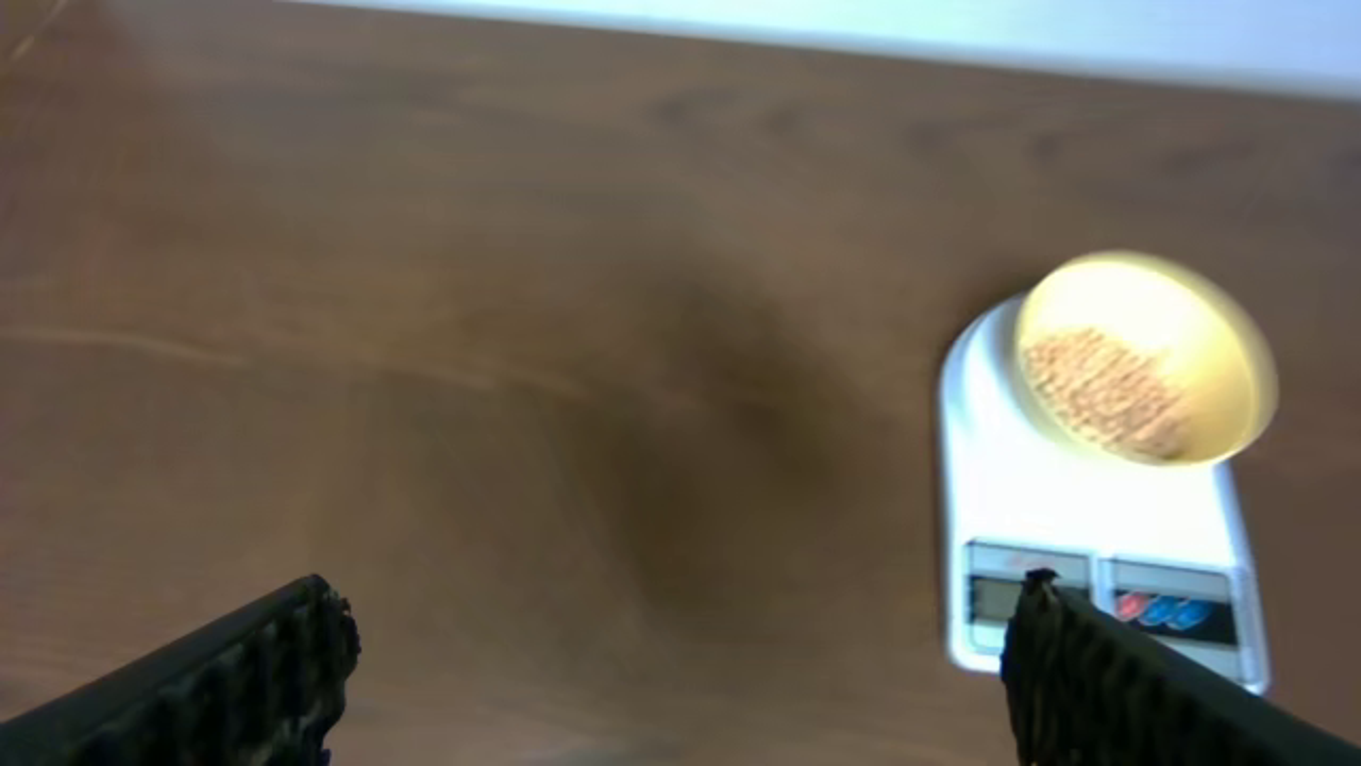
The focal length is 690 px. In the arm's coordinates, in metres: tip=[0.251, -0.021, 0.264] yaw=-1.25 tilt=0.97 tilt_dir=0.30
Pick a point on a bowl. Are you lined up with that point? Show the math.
Bowl: at (1147, 362)
Going straight down, the gripper lands at: (661, 729)
Gap right in the image: about 0.264 m
Gap up in the image: about 0.181 m
Image right, in the arm's axes = (cos(yaw), sin(yaw)) = (cos(-1.25), sin(-1.25)) = (0.315, -0.949)
Image up, in the arm's axes = (-sin(yaw), cos(yaw)) = (0.949, 0.315)
Move = gap right * image right + gap up * image up = 0.264 * (0.315, -0.949) + 0.181 * (0.949, 0.315) = (0.255, -0.194) m
New position = tip + move = (0.251, -0.021) + (0.255, -0.194) = (0.506, -0.215) m
Distance to move = sqrt(0.255^2 + (-0.194)^2) = 0.320 m
Lined up (within 0.02 m)? 0.320 >= 0.02, so no
